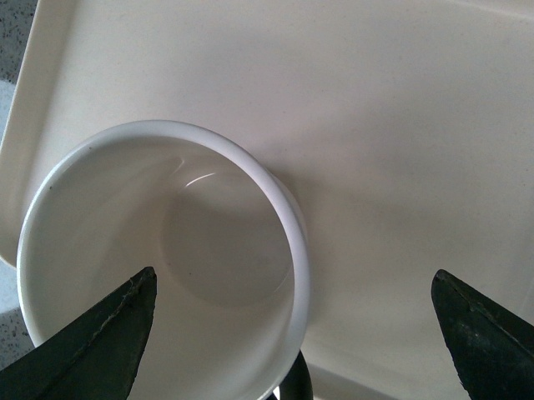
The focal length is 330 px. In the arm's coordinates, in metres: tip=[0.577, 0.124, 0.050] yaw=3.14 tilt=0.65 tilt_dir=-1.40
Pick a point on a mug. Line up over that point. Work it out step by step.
Mug: at (203, 187)
Going straight down, the gripper lands at: (293, 278)
Gap right in the image ~ -0.054 m
Gap up in the image ~ 0.041 m
Image right, in the arm's axes = (cos(yaw), sin(yaw)) = (cos(3.14), sin(3.14)) = (-1.000, 0.002)
Image up, in the arm's axes = (-sin(yaw), cos(yaw)) = (-0.002, -1.000)
Move = gap right * image right + gap up * image up = -0.054 * (-1.000, 0.002) + 0.041 * (-0.002, -1.000) = (0.054, -0.041) m
Target = tip + move = (0.577, 0.124) + (0.054, -0.041) = (0.631, 0.083) m
Distance to move = sqrt(0.054**2 + (-0.041)**2) = 0.068 m
Lined up to begin with (within 0.02 m)? 0.068 >= 0.02, so no
